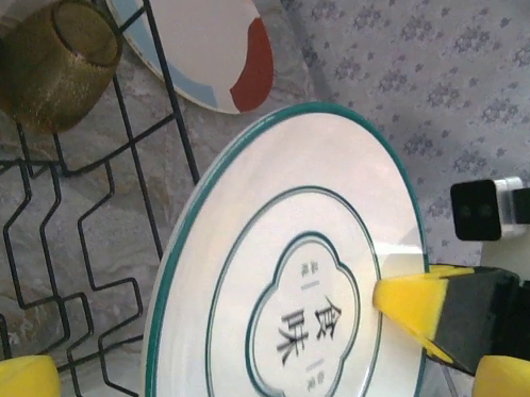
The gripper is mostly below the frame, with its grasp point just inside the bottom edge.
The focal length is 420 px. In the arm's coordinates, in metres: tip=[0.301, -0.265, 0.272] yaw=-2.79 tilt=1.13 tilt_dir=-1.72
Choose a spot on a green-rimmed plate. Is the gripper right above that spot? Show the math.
Green-rimmed plate: at (286, 317)
Spot straight below the gripper: (168, 391)
Offset right in the picture ≈ 0.068 m
Offset up in the picture ≈ 0.036 m
Picture right, in the arm's axes = (cos(yaw), sin(yaw)) = (cos(-2.79), sin(-2.79)) = (-0.939, -0.344)
Picture up, in the arm's axes = (-sin(yaw), cos(yaw)) = (0.344, -0.939)
Move = offset right * picture right + offset up * picture up = 0.068 * (-0.939, -0.344) + 0.036 * (0.344, -0.939) = (-0.051, -0.057) m
Goal = tip + move = (0.301, -0.265) + (-0.051, -0.057) = (0.250, -0.322) m
Distance to move = sqrt((-0.051)^2 + (-0.057)^2) = 0.076 m
Lined up (within 0.02 m)? 0.076 >= 0.02, so no
